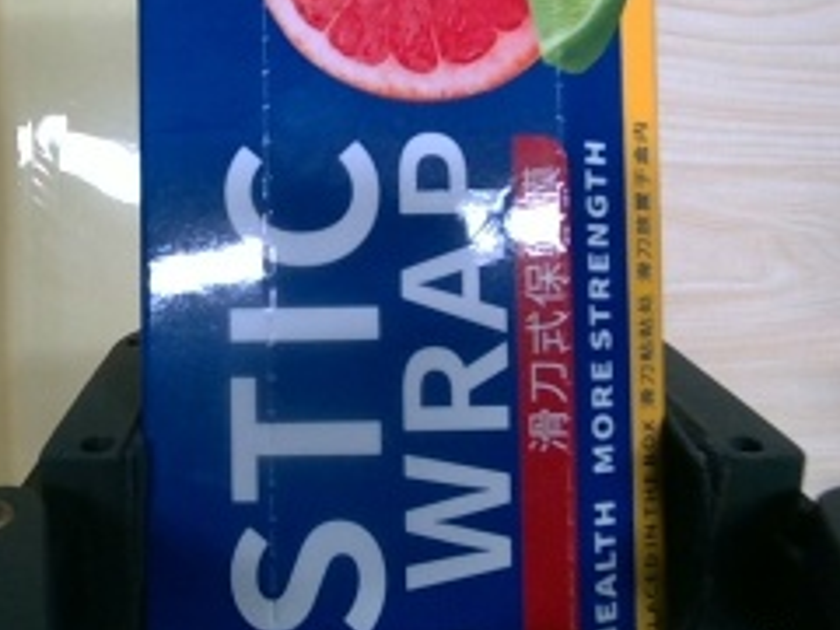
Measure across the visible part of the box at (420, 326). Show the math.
True size ~ 5.3 cm
Edges: (144, 330), (658, 324)
Apparent size = sqrt((658 - 144)**2 + (330 - 324)**2) = 514 px
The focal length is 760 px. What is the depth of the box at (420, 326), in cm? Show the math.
Distance from the camera = focal length * true size / apparent size = 760 * 5.3 / 514 = 7.8 cm
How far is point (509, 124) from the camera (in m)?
0.079
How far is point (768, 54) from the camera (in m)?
0.385
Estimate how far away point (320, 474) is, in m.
0.077
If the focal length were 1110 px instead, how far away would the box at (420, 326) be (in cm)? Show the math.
Distance from the camera = focal length * true size / apparent size = 1110 * 5.3 / 514 = 11.4 cm
